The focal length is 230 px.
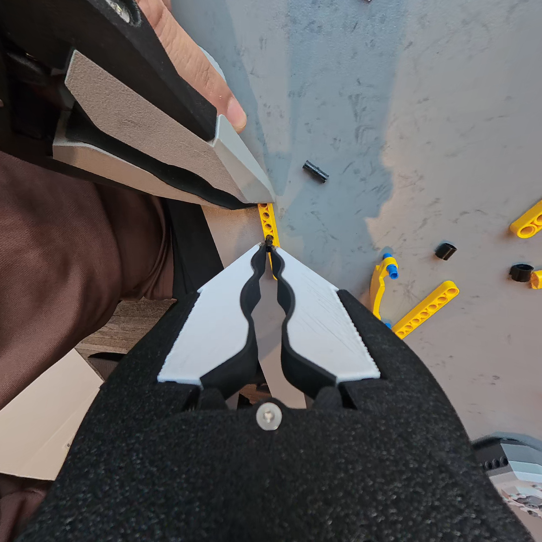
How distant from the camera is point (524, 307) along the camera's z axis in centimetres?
14.8

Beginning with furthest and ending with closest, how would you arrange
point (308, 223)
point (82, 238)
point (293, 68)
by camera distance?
point (82, 238) → point (308, 223) → point (293, 68)

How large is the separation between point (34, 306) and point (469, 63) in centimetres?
33.7

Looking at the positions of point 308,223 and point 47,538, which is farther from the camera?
point 308,223

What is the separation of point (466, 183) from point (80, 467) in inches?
7.20

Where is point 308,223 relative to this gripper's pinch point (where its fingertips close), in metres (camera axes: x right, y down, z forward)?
(0.026, -0.019, 0.002)

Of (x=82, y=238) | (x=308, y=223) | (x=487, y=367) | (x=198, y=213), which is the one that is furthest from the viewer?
(x=198, y=213)

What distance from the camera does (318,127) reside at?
0.12 metres

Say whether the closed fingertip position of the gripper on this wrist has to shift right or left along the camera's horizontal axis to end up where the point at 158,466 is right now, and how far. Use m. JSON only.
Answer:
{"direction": "left", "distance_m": 0.021}

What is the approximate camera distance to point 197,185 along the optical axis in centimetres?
12.2

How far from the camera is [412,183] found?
0.13 m

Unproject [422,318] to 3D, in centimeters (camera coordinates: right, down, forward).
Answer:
(10.9, 3.4, 16.4)

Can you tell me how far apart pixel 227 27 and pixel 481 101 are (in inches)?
4.91

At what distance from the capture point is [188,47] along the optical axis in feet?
0.26

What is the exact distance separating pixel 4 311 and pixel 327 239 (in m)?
0.27

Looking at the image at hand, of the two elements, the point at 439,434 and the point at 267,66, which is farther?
the point at 267,66

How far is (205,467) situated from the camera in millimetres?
44

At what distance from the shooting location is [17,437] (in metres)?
1.53

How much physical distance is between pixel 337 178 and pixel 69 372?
8.548 feet

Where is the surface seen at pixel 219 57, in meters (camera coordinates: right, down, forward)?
(-0.027, -0.112, 0.119)

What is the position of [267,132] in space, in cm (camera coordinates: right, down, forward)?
(-0.2, -8.0, 13.2)

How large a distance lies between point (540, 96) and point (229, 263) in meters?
0.19

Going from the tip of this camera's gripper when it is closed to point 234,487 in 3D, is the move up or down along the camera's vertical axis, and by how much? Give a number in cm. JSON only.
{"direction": "down", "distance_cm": 5.3}

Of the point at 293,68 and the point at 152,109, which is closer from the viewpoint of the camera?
the point at 152,109

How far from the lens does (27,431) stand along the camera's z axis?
62.18 inches

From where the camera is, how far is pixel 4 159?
0.17 m

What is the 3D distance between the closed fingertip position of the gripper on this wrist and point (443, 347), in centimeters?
16.0
